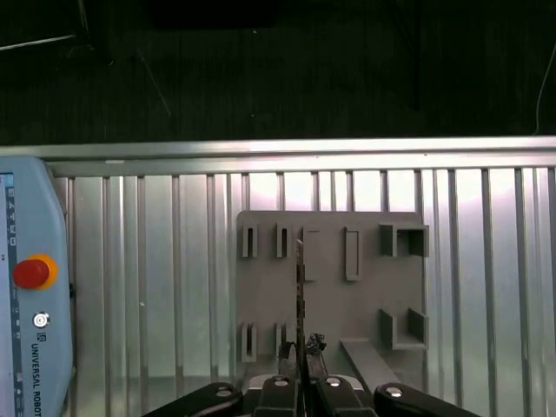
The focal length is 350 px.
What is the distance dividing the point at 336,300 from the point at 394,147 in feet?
0.612

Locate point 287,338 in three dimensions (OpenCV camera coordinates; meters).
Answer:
(0.011, 0.135, 0.370)

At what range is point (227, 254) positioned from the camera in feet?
1.277

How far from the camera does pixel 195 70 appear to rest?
1196 mm

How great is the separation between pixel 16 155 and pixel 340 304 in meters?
0.382

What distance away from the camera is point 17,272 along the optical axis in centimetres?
33.3

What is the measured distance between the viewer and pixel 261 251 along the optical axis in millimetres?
384

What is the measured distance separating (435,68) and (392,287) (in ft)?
3.679

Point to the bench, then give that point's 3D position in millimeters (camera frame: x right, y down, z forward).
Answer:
(157, 287), at (-134, 84, 387)

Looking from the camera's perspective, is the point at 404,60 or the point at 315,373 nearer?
the point at 315,373

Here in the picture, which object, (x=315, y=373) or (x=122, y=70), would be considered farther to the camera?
(x=122, y=70)

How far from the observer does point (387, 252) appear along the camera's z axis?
1.195 ft

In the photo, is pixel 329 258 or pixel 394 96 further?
pixel 394 96

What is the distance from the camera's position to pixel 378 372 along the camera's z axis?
0.299 meters

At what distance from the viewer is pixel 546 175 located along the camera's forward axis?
1.312ft

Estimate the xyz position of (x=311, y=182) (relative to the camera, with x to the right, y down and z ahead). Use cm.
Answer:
(4.0, -3.5, 39.5)

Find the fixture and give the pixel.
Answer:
(330, 321)

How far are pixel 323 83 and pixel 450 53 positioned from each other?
0.479 metres

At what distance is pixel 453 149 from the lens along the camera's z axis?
15.64 inches
